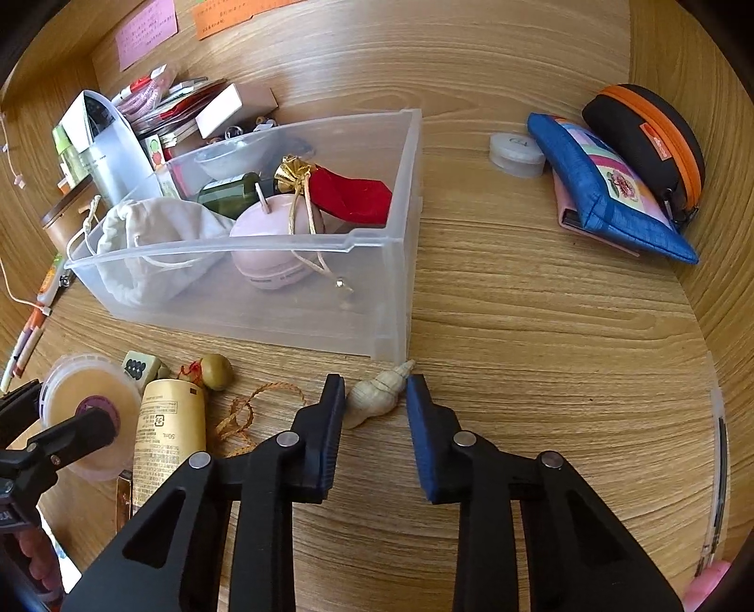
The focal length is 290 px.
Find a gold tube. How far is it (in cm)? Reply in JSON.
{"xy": [168, 429], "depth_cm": 9.6}
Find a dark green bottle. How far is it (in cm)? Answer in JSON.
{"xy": [226, 193], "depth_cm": 20.6}
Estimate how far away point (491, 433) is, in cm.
11.2
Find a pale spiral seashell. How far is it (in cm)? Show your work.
Pixel: (380, 393)
Edges: (371, 378), (386, 413)
Span in the image = √((386 - 371)² + (413 - 378)²) = 38 px
True span ≈ 1.6 cm
Distance = focal length · true span / span in the image = 290 · 1.6 / 38 = 12.2 cm
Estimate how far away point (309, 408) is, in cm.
9.4
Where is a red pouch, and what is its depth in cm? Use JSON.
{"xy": [351, 196], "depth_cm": 17.3}
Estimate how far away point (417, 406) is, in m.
0.096
